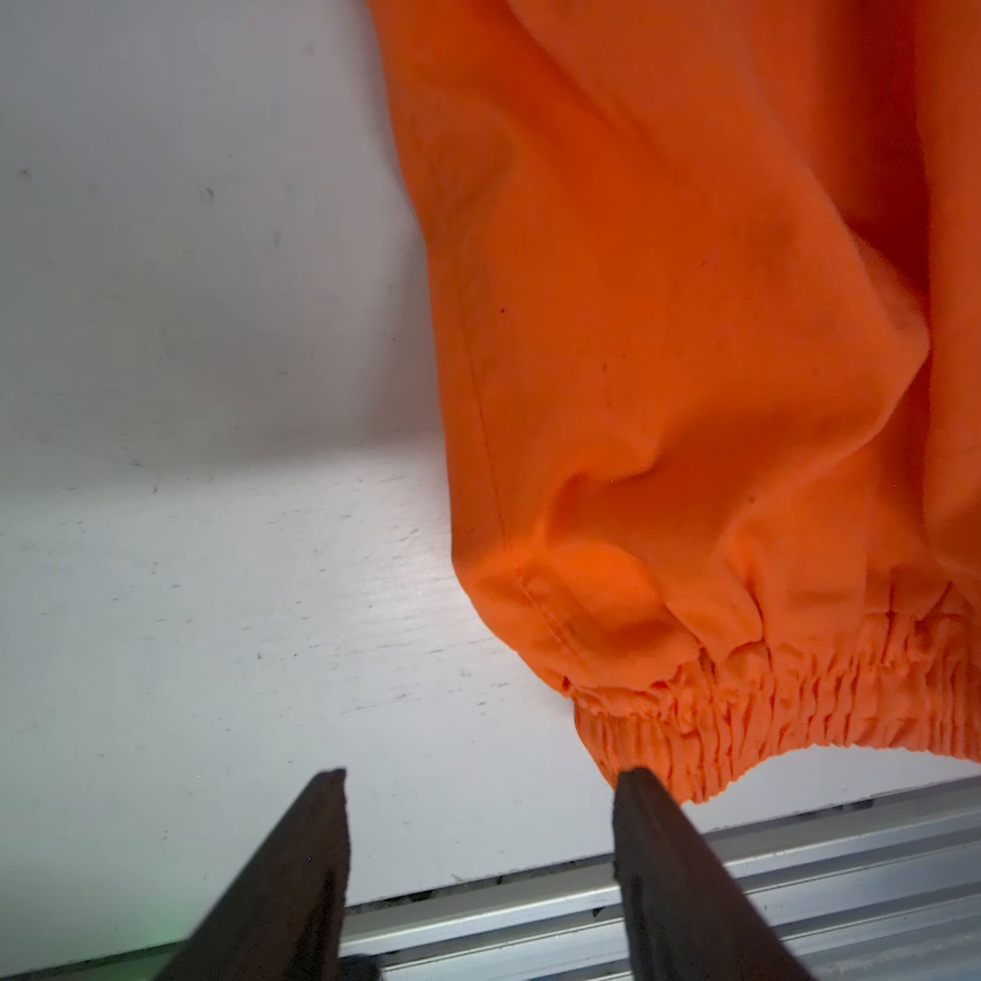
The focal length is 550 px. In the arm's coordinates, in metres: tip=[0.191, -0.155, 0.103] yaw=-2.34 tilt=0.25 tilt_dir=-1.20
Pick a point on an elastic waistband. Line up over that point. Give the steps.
Elastic waistband: pixel (817, 705)
Going straight down, the gripper lands at: (465, 609)
Offset right in the image ≈ 0.116 m
Offset up in the image ≈ -0.038 m
Image right, in the arm's axes = (cos(yaw), sin(yaw)) = (cos(-2.34), sin(-2.34)) = (-0.696, -0.718)
Image up, in the arm's axes = (-sin(yaw), cos(yaw)) = (0.718, -0.696)
Move = offset right × image right + offset up × image up = 0.116 × (-0.696, -0.718) + (-0.038) × (0.718, -0.696) = (-0.108, -0.057) m
Goal = tip + move = (0.191, -0.155) + (-0.108, -0.057) = (0.083, -0.212) m
Length of the move = √((-0.108)² + (-0.057)²) = 0.122 m
Lined up before moving (within 0.02 m)? 0.122 ≥ 0.02, so no
